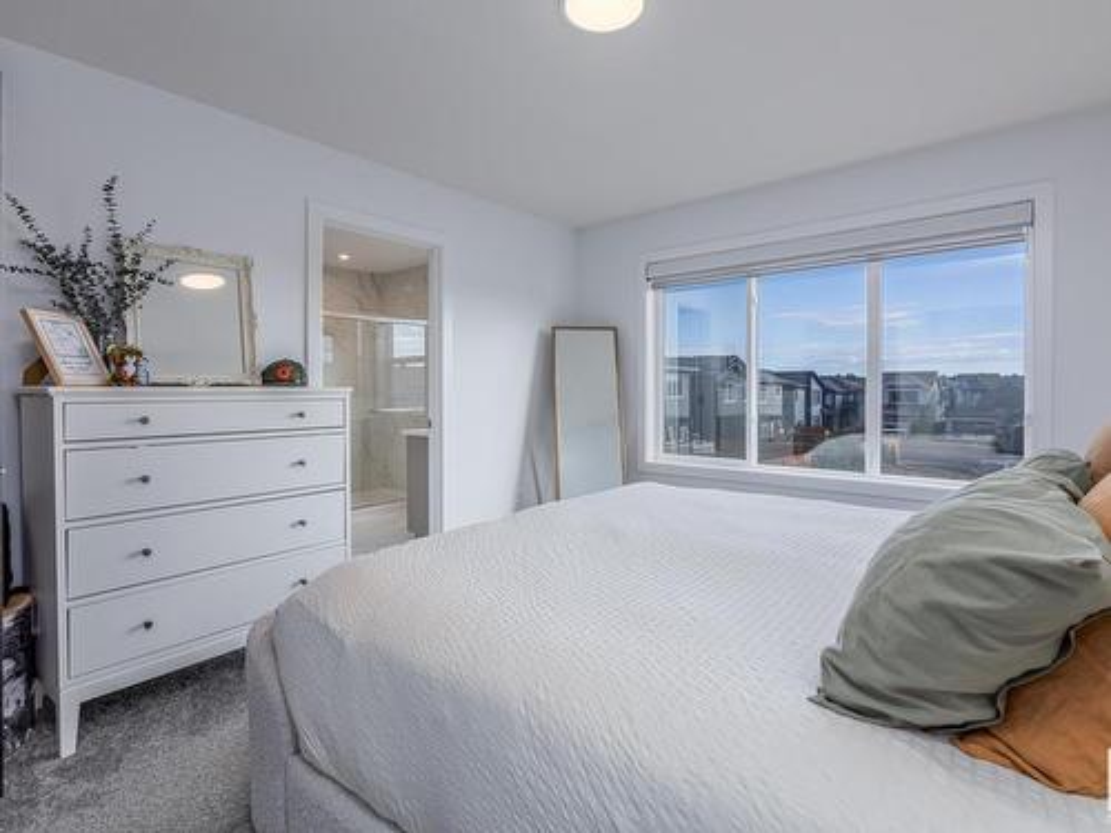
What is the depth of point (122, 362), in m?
2.084
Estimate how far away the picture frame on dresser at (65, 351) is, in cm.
200.2
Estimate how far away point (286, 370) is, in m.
2.553
